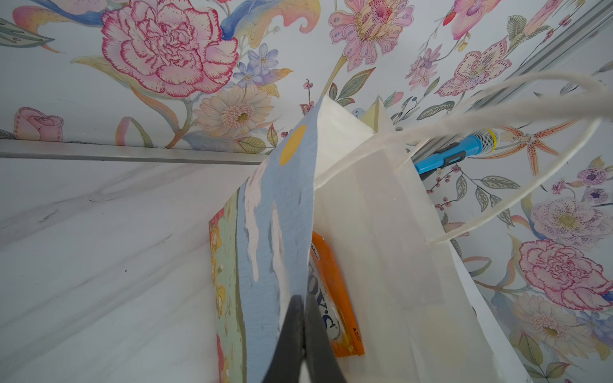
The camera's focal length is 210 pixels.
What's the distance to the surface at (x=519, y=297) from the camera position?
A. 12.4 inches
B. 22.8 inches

B

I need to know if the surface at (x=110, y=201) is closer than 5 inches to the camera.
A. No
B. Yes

A

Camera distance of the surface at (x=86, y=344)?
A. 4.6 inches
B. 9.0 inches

B

